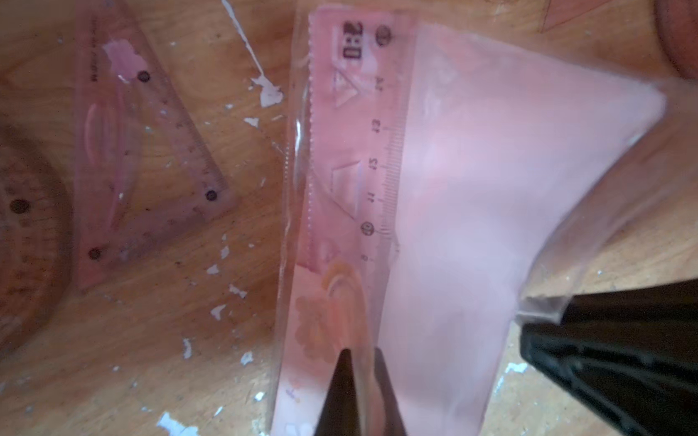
Question: distance camera the set square at (127, 157)
(a) 50.6 cm (b) 11.5 cm (c) 30.8 cm (d) 18.8 cm
Answer: b

Question: distance camera the surface at (175, 343)
(a) 6.9 cm (b) 4.0 cm (c) 12.1 cm
Answer: c

Question: distance camera the surface at (494, 19)
(a) 6.7 cm (b) 14.0 cm
Answer: b

Question: distance camera the surface at (242, 348)
(a) 23.7 cm (b) 6.7 cm (c) 3.5 cm (d) 12.6 cm
Answer: d

Question: distance camera the surface at (158, 286)
(a) 18.3 cm (b) 11.9 cm (c) 5.0 cm (d) 7.8 cm
Answer: b

Question: distance camera the surface at (596, 64)
(a) 7.5 cm (b) 3.7 cm (c) 15.2 cm
Answer: c

Question: From where this photo was taken, how far away is the surface at (281, 406)?
(a) 12.9 cm (b) 22.7 cm
Answer: a

